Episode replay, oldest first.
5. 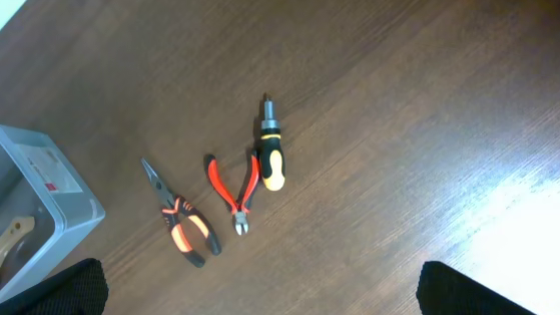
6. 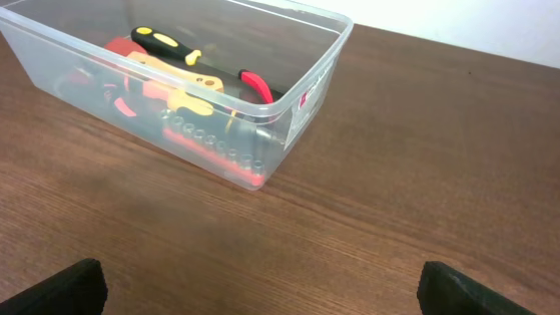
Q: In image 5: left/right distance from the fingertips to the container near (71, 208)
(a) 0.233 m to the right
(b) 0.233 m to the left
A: b
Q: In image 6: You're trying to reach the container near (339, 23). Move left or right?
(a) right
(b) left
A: a
